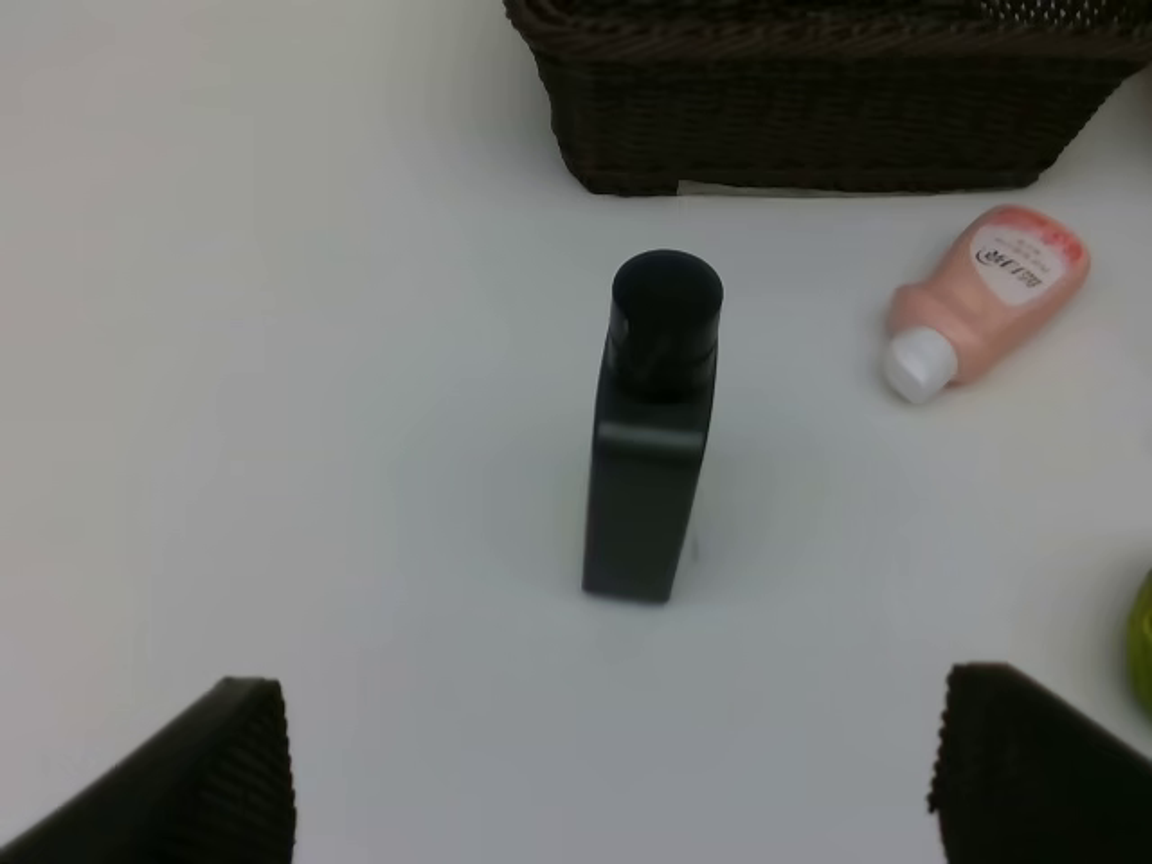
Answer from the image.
Question: need width of the pink tube
(in m) Leave out the unit.
Answer: 0.048

Question: Which is farther out, the pink tube or the bottle?
Answer: pink tube

